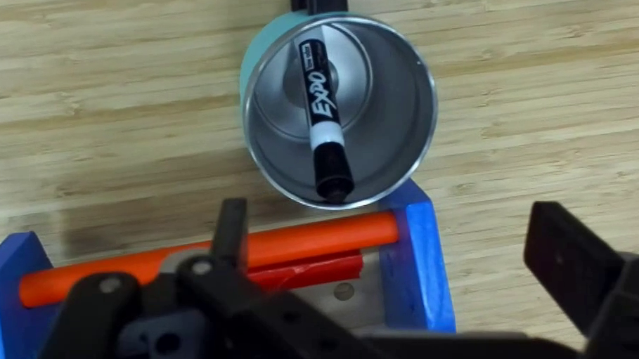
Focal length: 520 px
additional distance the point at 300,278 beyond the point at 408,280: 6.2 centimetres
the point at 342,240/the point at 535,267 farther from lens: the point at 342,240
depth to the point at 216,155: 34.3 centimetres
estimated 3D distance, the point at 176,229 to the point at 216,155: 6.1 centimetres
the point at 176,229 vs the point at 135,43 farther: the point at 176,229
